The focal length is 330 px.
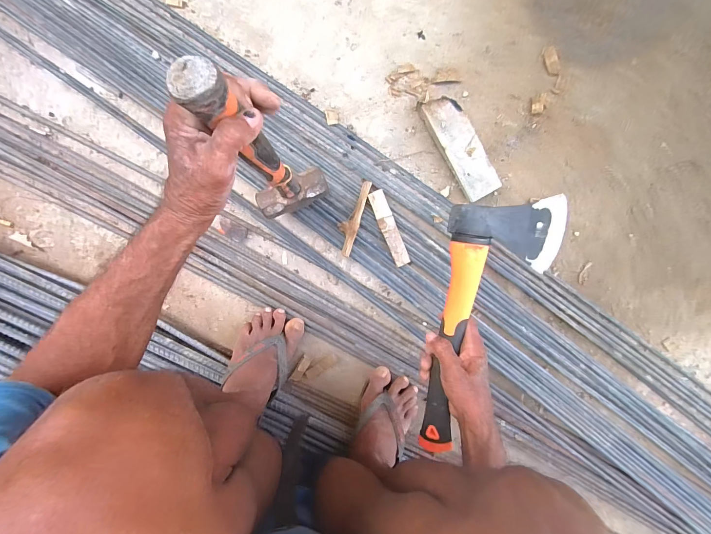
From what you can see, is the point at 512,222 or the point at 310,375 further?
the point at 310,375

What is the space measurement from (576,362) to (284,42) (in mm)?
787

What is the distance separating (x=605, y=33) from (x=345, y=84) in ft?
1.494

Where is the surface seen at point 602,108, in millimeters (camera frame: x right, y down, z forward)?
(436, -279, 578)

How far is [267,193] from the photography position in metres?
0.504

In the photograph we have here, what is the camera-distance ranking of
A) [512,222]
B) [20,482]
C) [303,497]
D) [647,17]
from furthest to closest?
[647,17]
[512,222]
[303,497]
[20,482]

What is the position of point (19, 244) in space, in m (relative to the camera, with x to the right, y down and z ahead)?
(-0.609, -0.040, 0.603)

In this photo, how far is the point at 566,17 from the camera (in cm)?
56.5

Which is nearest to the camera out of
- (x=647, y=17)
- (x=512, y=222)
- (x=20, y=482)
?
(x=20, y=482)

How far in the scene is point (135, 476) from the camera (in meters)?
0.137

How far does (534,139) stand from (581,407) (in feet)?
1.644

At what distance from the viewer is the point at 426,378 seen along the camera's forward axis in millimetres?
461

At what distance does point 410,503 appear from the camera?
0.813ft

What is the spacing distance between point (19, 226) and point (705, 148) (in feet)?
4.153

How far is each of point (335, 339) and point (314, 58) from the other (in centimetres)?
49.7

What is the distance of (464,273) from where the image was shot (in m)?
0.438

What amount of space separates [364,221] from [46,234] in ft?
1.895

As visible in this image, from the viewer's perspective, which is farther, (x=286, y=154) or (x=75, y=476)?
(x=286, y=154)

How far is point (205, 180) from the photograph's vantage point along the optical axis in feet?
0.925

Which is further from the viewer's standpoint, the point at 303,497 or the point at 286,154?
the point at 286,154

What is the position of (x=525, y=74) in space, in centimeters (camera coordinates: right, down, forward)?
(29.7, -33.4, 57.4)

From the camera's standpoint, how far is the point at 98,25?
567mm

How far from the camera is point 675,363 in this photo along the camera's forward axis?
2.080ft
